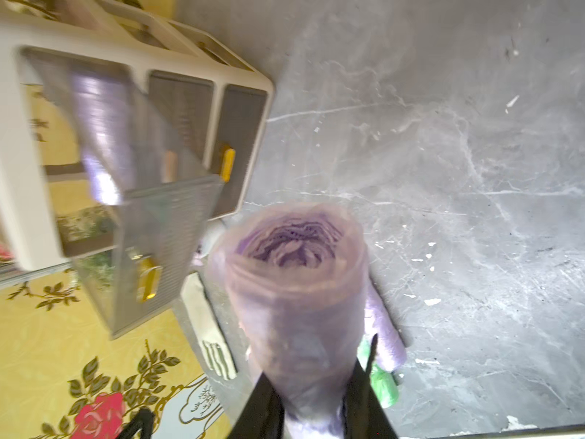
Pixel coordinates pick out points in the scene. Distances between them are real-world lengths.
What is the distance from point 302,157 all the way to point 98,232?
0.839ft

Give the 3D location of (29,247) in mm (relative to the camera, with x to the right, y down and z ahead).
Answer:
(-239, 24, 241)

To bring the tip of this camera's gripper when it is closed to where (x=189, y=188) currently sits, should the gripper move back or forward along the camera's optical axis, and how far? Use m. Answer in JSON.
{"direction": "forward", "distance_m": 0.075}

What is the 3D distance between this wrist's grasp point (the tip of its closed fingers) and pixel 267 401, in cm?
2.9

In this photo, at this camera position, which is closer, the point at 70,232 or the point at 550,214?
the point at 550,214

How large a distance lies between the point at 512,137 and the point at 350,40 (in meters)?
0.171

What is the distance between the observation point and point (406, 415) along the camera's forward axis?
1.018 ft

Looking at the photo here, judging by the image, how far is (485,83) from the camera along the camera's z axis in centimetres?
18.9

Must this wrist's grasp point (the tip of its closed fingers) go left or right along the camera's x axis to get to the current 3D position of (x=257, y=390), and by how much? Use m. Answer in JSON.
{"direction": "left", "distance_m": 0.017}

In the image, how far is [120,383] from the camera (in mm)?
694

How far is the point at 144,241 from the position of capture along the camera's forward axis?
0.565 ft

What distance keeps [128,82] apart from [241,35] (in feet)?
0.661

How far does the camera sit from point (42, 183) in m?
0.217

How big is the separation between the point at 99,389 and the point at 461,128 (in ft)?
3.053

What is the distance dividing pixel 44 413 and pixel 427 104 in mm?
950

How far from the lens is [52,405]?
62.1 cm

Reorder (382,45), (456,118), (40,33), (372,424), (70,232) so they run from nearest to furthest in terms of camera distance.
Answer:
(372,424)
(40,33)
(456,118)
(382,45)
(70,232)

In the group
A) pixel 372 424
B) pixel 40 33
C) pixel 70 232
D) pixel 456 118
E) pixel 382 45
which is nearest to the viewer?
pixel 372 424

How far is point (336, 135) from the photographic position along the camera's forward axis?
0.284m

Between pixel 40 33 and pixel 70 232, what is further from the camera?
pixel 70 232

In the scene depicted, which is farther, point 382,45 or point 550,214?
point 382,45

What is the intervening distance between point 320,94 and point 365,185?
4.41 inches

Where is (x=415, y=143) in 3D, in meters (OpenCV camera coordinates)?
(0.119, -0.068, 0.232)

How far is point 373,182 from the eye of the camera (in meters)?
0.268

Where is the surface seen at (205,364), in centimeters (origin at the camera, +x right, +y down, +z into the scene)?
(-23.9, 37.9, 70.3)

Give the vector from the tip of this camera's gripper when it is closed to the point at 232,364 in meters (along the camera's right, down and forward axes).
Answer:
(-0.148, 0.270, 0.501)

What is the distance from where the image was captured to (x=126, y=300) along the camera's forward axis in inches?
8.28
